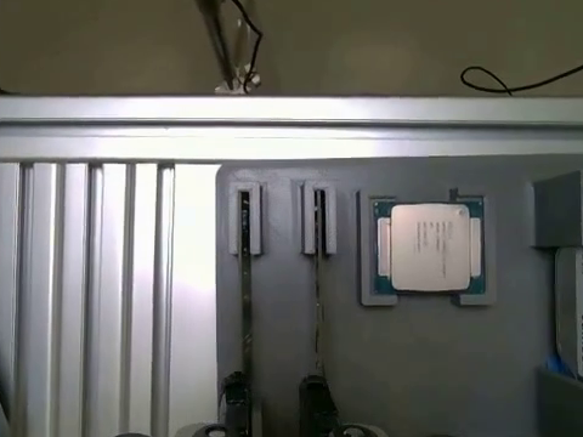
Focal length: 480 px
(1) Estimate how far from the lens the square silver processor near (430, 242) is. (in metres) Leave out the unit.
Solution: 0.229
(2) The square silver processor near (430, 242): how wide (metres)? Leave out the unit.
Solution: 0.049
